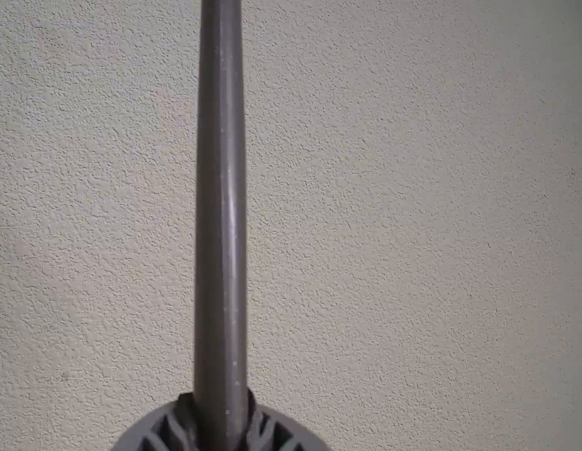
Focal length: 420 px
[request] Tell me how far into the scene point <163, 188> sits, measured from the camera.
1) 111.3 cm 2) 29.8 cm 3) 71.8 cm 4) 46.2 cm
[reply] 2) 29.8 cm
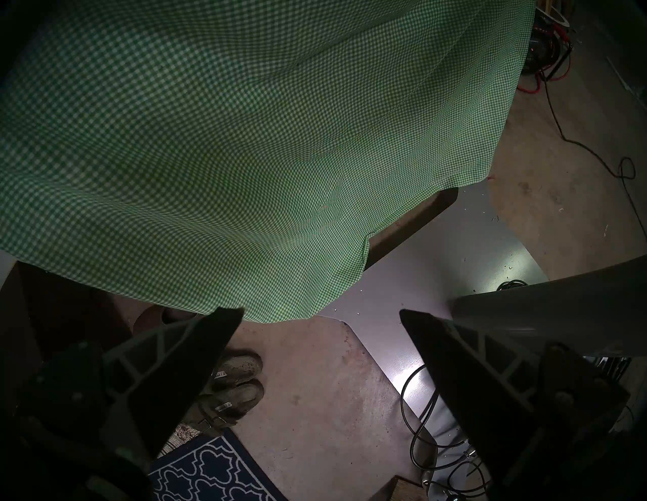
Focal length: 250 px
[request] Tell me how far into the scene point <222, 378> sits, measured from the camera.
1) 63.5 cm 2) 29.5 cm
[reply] 1) 63.5 cm
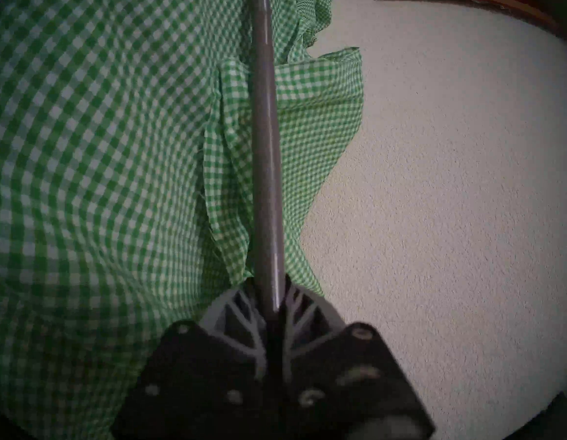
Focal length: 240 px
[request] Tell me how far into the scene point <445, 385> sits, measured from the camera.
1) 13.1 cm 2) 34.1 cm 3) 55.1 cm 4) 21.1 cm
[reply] 4) 21.1 cm
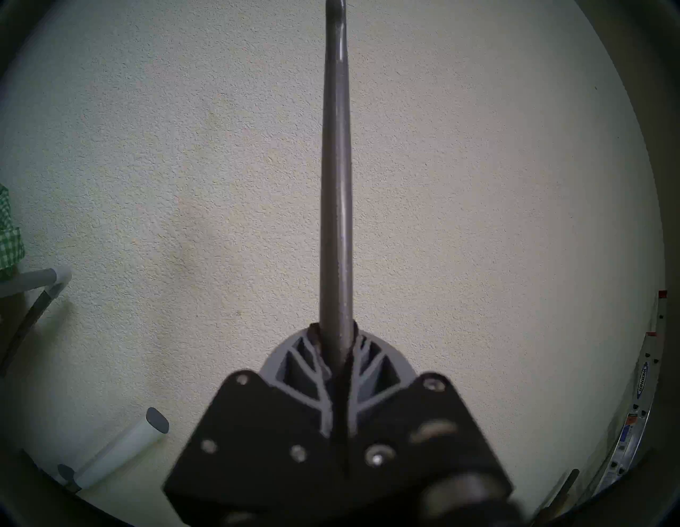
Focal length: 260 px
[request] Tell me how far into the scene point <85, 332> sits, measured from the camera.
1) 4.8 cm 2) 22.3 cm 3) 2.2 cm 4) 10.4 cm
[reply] 2) 22.3 cm
